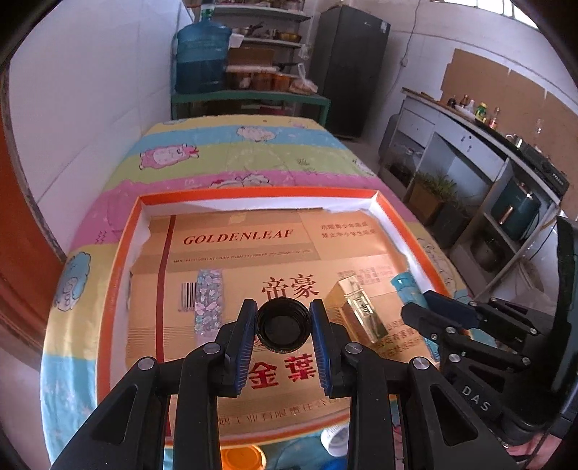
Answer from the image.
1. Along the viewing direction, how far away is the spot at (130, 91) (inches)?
around 13.0 in
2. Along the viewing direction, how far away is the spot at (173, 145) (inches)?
around 15.0 in
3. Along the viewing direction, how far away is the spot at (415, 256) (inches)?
around 8.7 in
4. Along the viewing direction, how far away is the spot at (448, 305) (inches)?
around 5.4 in
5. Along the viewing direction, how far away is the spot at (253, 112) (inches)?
around 61.8 in
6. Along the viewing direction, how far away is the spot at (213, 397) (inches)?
around 2.3 in
